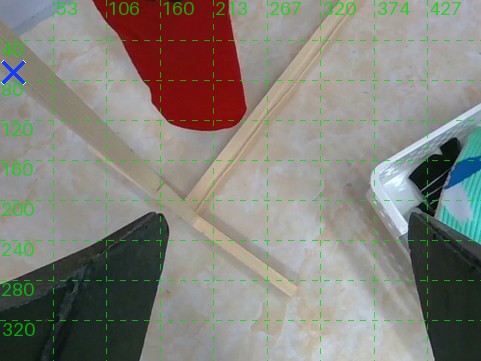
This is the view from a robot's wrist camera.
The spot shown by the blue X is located 4.2 inches from the end effector's fingertips.
